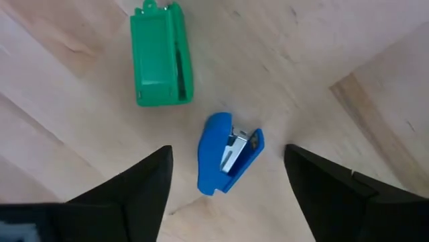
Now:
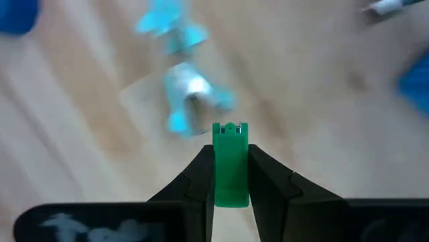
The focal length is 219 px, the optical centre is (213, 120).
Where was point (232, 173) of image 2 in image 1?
moved
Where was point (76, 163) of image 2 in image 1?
[22, 90]
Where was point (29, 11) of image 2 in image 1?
out of view
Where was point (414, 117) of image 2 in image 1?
out of view
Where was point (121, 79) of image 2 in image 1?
out of view
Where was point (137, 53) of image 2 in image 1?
out of view
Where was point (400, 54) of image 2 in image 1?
out of view
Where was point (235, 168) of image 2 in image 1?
moved
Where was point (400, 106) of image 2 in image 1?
out of view
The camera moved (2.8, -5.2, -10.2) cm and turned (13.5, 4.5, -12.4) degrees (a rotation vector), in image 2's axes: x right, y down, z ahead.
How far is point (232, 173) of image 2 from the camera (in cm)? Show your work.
In image 1: it moved, so can't triangulate
Depth by eye ~ 9.8 cm
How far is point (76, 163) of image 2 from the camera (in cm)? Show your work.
In image 1: (22, 90)
Lens distortion: small
Without the rotation = (22, 90) rotated by (-13.5, -4.5, 12.4) degrees = (2, 97)
Parallax in x = 2 - 76 = -74 px
Pixels from centre = 2 - 213 = -211 px
Depth = (focal length * move right - pixels from centre * move ahead) / parallax = (219 * 2.8 - (-211) * (-10.2)) / (-74) = (613.2 - 2152.2) / (-74) = -1539 / (-74) = 20.8 cm
